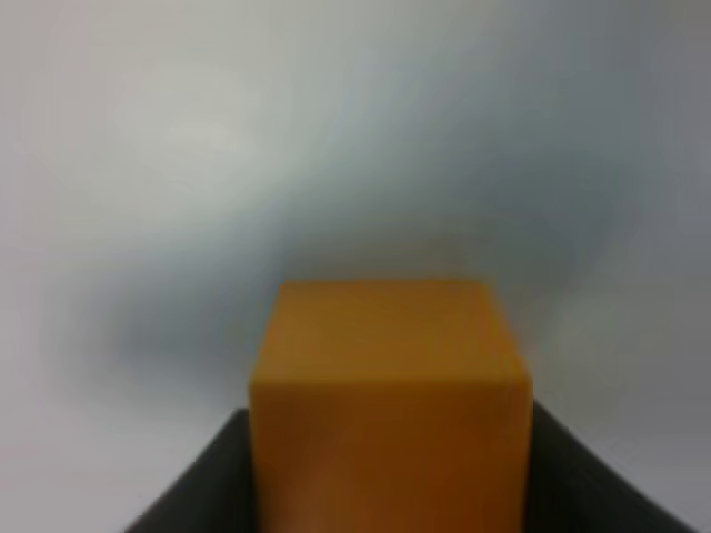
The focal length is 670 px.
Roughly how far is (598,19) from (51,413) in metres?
0.118

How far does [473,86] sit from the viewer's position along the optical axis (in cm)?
11.1

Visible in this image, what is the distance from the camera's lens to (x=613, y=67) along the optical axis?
0.110 m

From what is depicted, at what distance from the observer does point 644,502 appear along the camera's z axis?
3.73 inches

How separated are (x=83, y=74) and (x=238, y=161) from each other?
0.028m

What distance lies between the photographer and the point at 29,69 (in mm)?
110

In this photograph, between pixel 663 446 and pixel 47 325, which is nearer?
pixel 663 446

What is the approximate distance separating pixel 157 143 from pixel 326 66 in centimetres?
3.1

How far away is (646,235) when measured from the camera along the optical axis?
0.119 m

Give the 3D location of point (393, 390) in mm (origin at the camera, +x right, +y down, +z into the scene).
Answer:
(5, 18, 98)

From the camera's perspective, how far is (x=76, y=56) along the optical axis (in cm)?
11.0

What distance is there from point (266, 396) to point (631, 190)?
0.070 meters

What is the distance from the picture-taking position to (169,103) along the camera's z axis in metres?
0.112

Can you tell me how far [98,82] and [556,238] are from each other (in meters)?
0.081

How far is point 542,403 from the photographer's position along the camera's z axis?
13.0 cm

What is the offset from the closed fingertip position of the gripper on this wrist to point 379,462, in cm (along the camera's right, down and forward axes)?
(0.1, -0.1, -1.9)

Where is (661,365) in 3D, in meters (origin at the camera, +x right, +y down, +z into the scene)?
(0.056, 0.018, 0.127)

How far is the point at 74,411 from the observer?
5.03 inches

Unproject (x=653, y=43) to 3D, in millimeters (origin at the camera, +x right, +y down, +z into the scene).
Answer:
(47, -36, 109)

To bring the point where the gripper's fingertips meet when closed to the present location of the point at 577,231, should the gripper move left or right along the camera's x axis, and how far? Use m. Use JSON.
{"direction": "right", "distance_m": 0.036}

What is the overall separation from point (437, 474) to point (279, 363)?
29 mm

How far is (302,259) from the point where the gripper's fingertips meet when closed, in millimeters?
34
